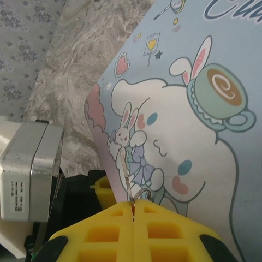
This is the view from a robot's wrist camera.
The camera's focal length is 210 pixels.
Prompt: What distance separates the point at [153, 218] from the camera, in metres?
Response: Around 0.074 m.

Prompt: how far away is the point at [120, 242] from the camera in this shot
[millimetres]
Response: Roughly 61 mm.

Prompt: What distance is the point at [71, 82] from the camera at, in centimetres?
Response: 38.7 cm, roughly.

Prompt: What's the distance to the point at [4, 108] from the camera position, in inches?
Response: Looks like 21.2 in.

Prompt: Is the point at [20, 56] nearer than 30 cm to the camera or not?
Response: No.

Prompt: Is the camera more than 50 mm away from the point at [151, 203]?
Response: Yes.

